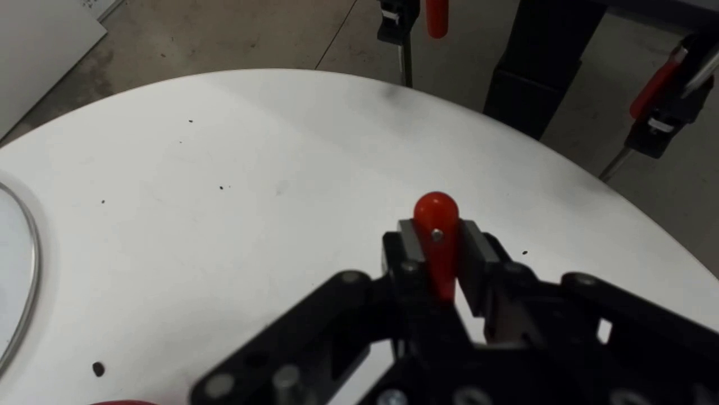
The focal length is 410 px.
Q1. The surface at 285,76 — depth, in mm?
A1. about 397 millimeters

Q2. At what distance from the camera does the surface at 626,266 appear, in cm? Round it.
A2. about 30 centimeters

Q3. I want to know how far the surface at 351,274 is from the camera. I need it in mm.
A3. about 120 millimeters

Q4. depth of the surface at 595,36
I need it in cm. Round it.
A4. about 119 centimeters

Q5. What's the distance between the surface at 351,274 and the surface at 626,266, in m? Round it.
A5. about 0.26 meters

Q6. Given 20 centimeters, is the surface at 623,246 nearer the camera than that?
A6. no

